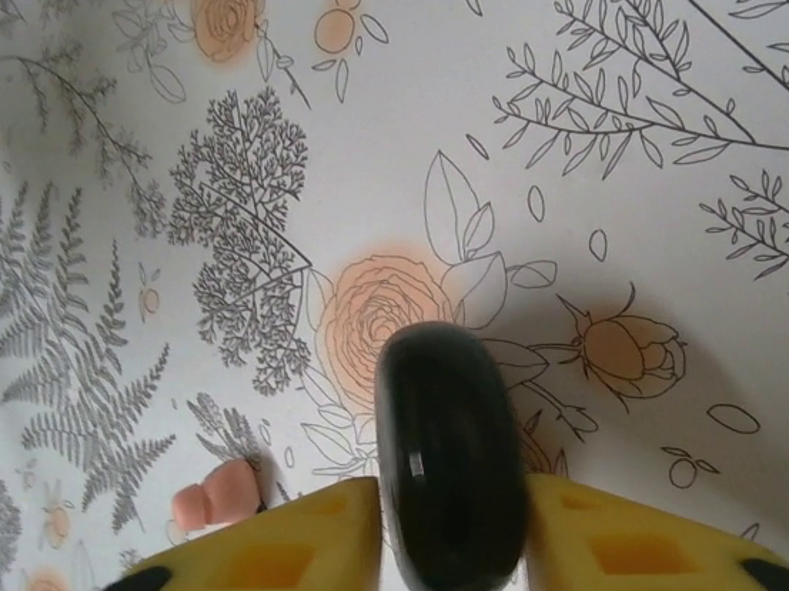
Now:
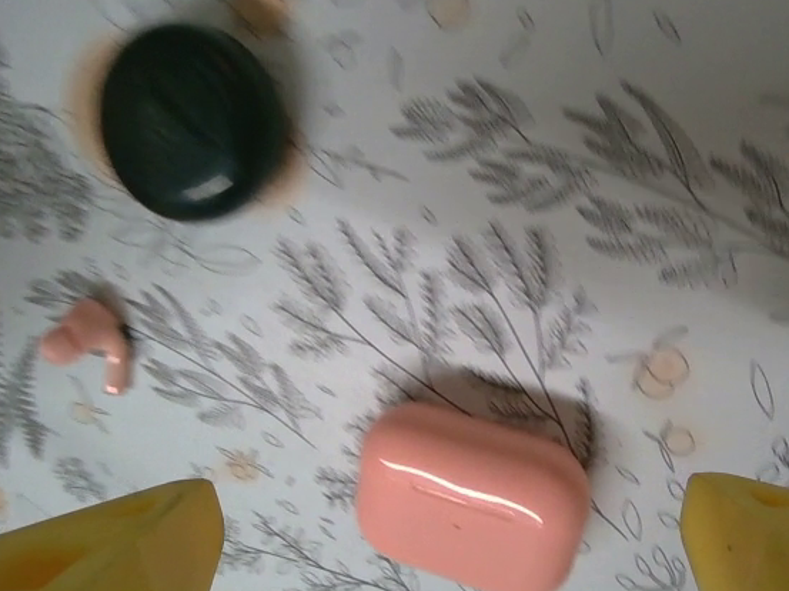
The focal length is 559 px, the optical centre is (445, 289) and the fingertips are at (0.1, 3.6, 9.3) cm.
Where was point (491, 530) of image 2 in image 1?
out of view
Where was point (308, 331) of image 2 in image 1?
out of view
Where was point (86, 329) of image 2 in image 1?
[226, 503]
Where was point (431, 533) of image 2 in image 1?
out of view
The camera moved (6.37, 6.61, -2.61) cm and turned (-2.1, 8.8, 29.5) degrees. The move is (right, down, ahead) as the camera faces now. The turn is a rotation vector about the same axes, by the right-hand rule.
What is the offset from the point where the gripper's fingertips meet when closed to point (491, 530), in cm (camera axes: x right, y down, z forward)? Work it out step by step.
Same point in image 1: out of view, so can't triangulate
Estimated depth ≈ 13.4 cm
Right of the camera = (x - centre x) · depth / focal length = (491 - 445) · 13.4 / 559 = 1.1 cm
Down from the camera = (y - centre y) · depth / focal length = (530 - 289) · 13.4 / 559 = 5.8 cm
From the fingertips = (right, down, depth) - fingertips = (1.1, 5.8, 13.4) - (0.1, 3.6, 9.3) = (1.0, 2.2, 4.1) cm
Between the fingers? no
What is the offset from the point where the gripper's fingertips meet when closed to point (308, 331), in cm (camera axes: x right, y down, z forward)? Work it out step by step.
Same point in image 1: out of view, so can't triangulate
Estimated depth ≈ 15.9 cm
Right of the camera = (x - centre x) · depth / focal length = (308 - 445) · 15.9 / 559 = -3.9 cm
Down from the camera = (y - centre y) · depth / focal length = (331 - 289) · 15.9 / 559 = 1.2 cm
From the fingertips = (right, down, depth) - fingertips = (-3.9, 1.2, 15.9) - (0.1, 3.6, 9.3) = (-4.0, -2.4, 6.6) cm
Between the fingers? no
